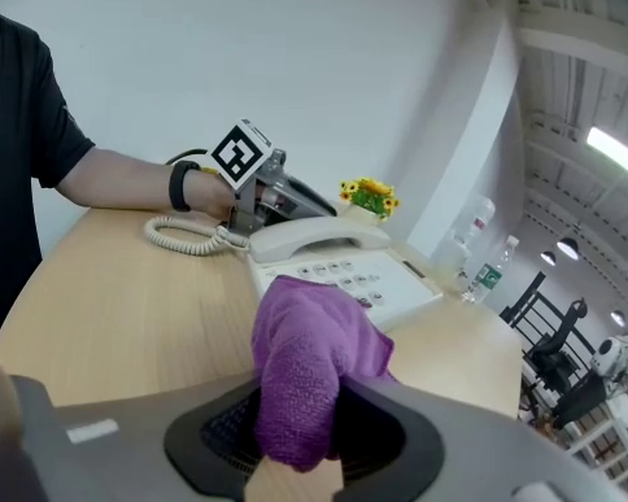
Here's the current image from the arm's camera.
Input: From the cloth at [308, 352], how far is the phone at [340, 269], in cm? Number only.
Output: 15.6
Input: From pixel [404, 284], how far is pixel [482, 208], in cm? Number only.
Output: 181.5
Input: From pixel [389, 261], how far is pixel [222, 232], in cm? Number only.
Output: 22.1
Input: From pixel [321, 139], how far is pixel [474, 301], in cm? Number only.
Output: 89.0
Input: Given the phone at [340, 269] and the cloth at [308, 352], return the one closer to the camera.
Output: cloth
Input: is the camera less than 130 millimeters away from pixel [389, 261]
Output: Nope
